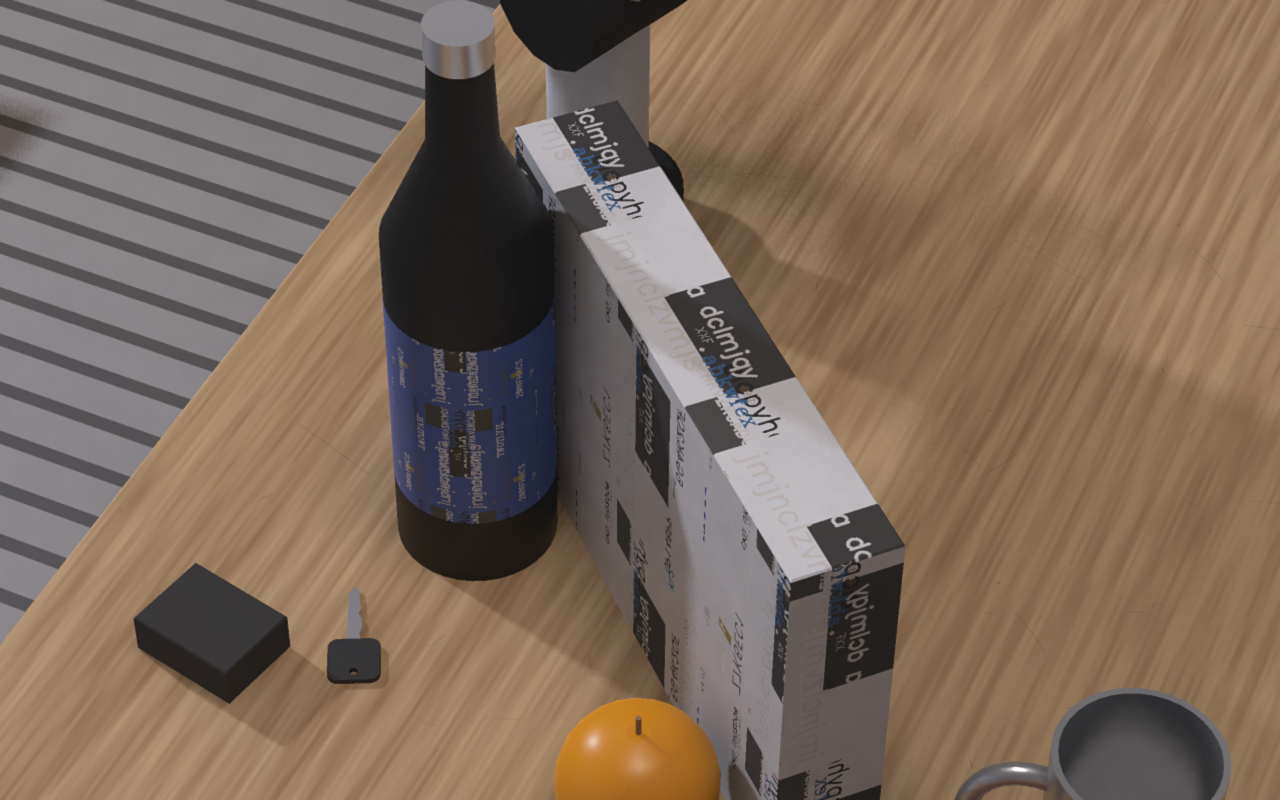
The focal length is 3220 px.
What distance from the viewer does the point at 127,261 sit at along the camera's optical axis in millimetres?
2886

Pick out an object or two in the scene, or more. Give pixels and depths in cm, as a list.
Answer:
- block [212,632]: 145.0 cm
- box [711,480]: 130.2 cm

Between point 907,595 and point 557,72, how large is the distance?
0.310 m

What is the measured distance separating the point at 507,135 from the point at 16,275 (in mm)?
1246

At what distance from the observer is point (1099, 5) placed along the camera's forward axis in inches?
71.15

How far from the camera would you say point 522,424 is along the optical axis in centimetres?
143.9

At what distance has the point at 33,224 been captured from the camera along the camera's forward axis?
9.577ft

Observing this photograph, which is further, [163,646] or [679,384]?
[163,646]

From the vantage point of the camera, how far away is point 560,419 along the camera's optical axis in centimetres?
149.5

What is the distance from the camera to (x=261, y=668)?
4.784 ft

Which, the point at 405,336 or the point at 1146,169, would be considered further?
the point at 1146,169

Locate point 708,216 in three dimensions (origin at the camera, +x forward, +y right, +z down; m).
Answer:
(1.681, 0.036, -0.096)

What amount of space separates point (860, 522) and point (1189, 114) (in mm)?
560

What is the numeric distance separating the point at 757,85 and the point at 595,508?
1.190ft

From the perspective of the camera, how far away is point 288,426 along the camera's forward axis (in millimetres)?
1571

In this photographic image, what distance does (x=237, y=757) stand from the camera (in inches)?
56.21

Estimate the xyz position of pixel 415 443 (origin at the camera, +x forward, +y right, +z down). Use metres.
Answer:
(1.449, -0.101, 0.020)
